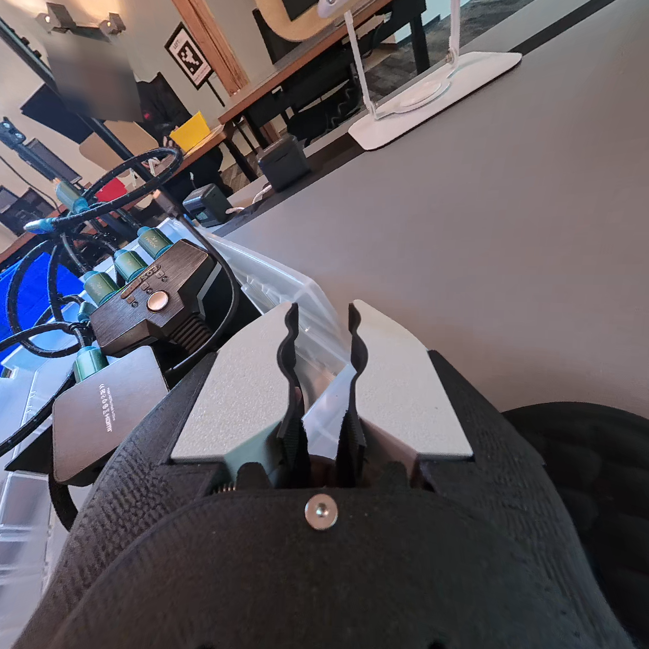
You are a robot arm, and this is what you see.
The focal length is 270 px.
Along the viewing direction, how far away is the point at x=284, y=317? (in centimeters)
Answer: The range from the camera to the point at x=284, y=317 is 11.2 centimeters.
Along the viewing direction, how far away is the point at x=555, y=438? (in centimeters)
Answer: The range from the camera to the point at x=555, y=438 is 11.3 centimeters.
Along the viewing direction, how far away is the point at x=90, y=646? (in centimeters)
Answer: The range from the camera to the point at x=90, y=646 is 3.6 centimeters.
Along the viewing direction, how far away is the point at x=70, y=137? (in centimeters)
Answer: The range from the camera to the point at x=70, y=137 is 135.5 centimeters.
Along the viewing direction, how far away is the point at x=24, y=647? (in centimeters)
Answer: The range from the camera to the point at x=24, y=647 is 3.9 centimeters.
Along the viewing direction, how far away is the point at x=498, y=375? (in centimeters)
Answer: The range from the camera to the point at x=498, y=375 is 15.4 centimeters.
